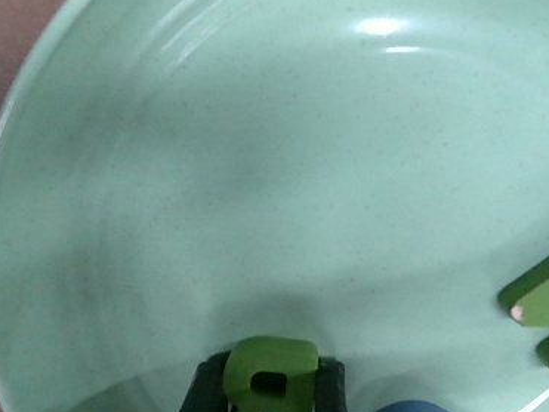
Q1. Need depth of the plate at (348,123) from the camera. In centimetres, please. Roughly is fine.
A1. 14

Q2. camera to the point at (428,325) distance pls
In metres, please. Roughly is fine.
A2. 0.15

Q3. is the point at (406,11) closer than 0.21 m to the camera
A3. Yes.

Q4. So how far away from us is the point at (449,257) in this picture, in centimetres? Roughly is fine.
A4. 15

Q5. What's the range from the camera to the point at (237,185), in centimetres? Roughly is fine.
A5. 14

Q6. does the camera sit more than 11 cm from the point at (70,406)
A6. Yes.

